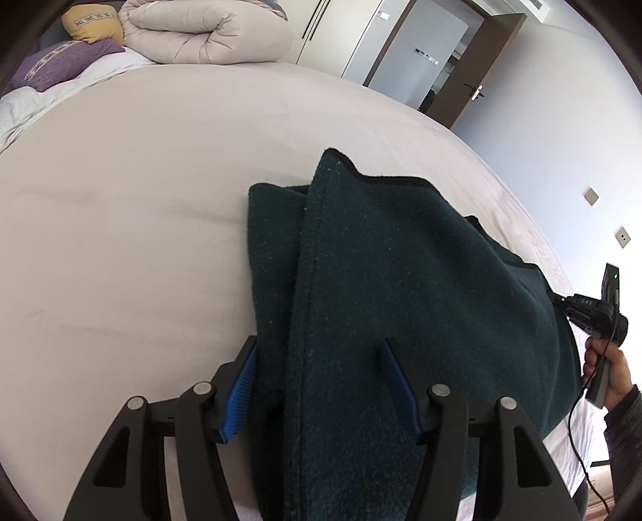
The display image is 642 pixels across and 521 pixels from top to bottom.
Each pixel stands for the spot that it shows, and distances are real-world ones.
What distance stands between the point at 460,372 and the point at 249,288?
0.134 m

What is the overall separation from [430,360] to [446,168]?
496mm

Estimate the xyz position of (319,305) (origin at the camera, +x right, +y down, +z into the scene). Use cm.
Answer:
(0.0, 1.3, 11.4)

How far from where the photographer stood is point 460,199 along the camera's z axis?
367 mm

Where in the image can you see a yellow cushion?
(90, 20)

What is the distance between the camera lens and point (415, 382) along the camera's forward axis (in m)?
0.077

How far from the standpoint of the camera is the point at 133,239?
0.121 metres

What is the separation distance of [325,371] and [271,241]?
0.265 ft

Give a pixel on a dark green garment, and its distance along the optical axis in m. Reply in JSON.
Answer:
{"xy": [401, 289], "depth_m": 0.142}

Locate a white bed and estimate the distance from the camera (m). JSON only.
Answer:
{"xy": [140, 180], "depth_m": 0.149}

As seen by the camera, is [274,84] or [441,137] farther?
[441,137]

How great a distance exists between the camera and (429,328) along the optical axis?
0.134m

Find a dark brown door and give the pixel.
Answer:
[481, 67]

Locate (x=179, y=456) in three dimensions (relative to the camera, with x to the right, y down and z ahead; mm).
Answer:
(-36, 46, 43)

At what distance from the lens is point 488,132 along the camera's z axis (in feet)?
4.610

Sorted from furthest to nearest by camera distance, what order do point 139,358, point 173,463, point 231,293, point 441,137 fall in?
point 441,137 → point 231,293 → point 139,358 → point 173,463

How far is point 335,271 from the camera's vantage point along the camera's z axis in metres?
0.128

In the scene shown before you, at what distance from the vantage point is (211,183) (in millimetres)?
173

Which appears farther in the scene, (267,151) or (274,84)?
(274,84)

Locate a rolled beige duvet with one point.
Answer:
(200, 31)

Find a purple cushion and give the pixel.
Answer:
(60,66)

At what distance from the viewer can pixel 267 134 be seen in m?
0.255

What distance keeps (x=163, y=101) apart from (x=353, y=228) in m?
0.376
